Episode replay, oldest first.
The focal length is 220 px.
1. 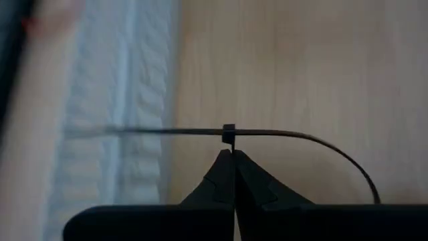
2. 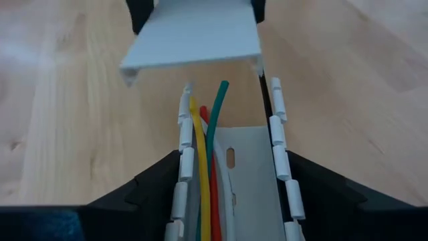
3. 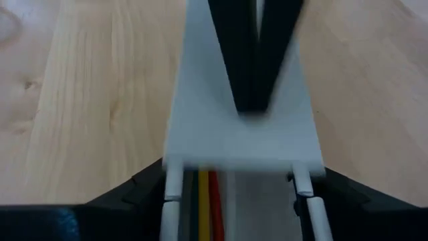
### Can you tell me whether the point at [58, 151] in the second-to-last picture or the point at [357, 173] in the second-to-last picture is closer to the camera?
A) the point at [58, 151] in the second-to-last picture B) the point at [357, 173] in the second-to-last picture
B)

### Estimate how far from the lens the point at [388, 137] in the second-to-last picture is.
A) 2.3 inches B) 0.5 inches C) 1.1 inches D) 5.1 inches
D)

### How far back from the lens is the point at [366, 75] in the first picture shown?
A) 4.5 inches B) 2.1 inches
A)

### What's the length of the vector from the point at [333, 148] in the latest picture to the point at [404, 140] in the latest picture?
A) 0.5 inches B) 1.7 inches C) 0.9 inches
B)

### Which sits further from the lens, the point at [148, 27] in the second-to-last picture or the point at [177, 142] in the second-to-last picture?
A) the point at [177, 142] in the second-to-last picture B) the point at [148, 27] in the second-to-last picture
A)

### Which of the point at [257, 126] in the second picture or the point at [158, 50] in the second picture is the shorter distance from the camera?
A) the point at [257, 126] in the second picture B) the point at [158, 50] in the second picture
B)

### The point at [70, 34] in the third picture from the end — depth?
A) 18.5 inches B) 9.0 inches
B)

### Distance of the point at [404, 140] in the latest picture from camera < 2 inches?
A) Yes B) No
B)

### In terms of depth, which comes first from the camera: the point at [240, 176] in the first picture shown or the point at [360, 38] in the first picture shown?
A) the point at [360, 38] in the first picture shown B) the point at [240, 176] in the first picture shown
B)

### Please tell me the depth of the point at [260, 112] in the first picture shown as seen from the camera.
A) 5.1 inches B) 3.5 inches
A)

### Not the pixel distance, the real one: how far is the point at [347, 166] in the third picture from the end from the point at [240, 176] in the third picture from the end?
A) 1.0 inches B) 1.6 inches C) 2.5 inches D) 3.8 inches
C)

